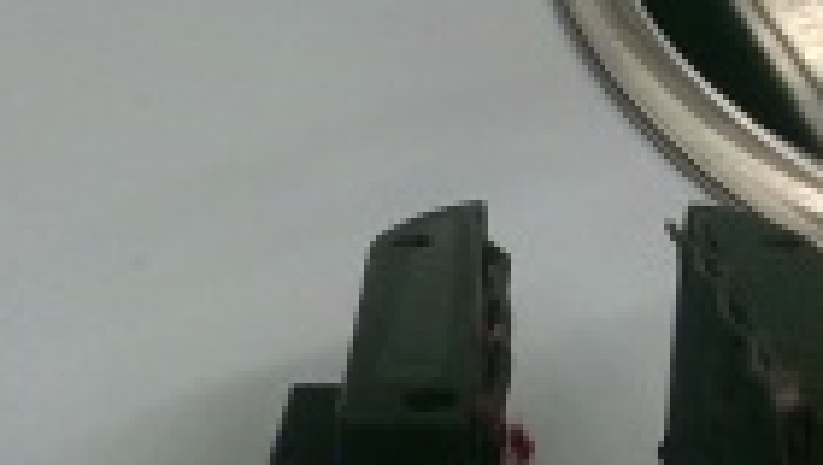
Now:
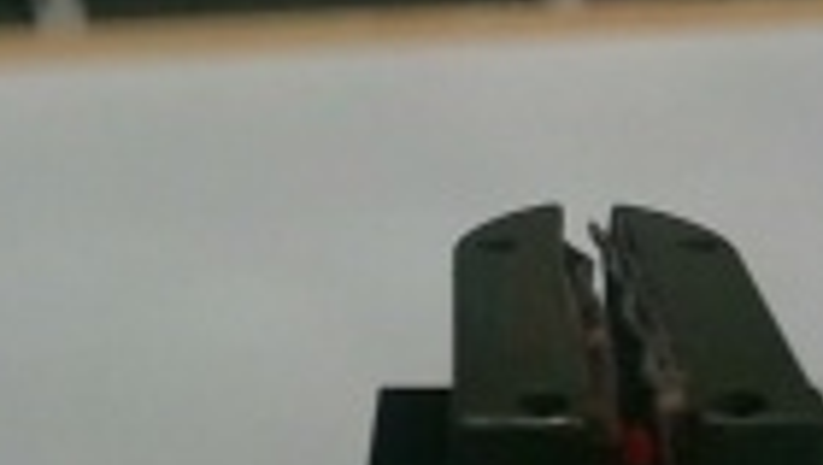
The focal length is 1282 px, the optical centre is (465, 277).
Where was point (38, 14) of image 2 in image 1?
out of view
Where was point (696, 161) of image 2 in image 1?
out of view
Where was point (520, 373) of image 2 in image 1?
on the gripper
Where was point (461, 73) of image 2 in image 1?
out of view
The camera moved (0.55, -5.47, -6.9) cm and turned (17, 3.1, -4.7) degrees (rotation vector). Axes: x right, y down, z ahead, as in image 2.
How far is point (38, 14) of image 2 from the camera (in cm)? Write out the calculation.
Same point in image 1: out of view, so can't triangulate
Depth ~ 170.0 cm
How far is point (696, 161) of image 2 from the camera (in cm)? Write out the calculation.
Same point in image 1: out of view, so can't triangulate
Depth ~ 39.8 cm
